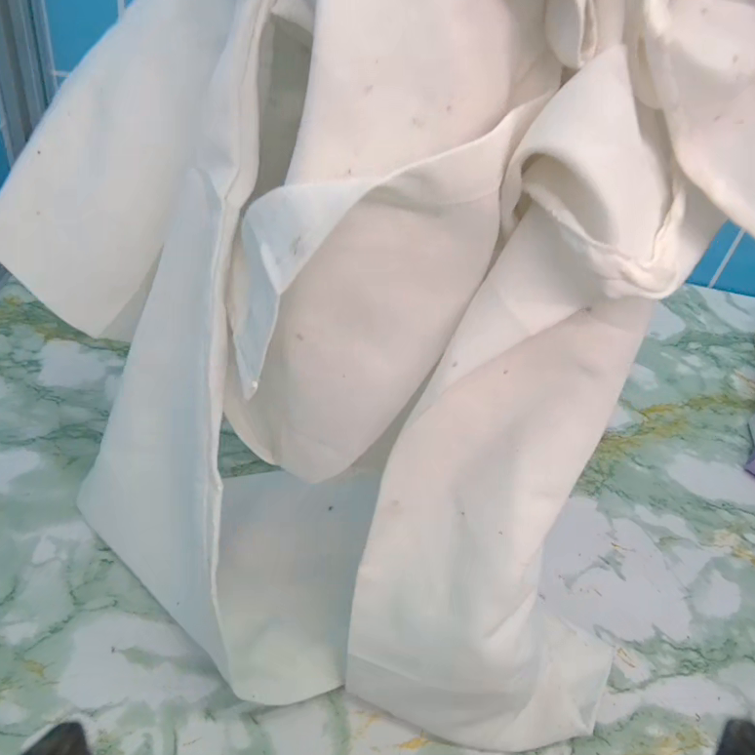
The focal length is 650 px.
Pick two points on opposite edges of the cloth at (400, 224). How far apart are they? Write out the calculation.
Real size ≈ 21.9 cm
Opposite edges: (79, 66), (638, 342)
Size in pixels = sqrt((638 - 79)^2 + (342 - 66)^2) = 623 px
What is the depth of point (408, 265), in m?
0.21
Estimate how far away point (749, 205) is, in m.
0.19
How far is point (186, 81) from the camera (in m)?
0.23
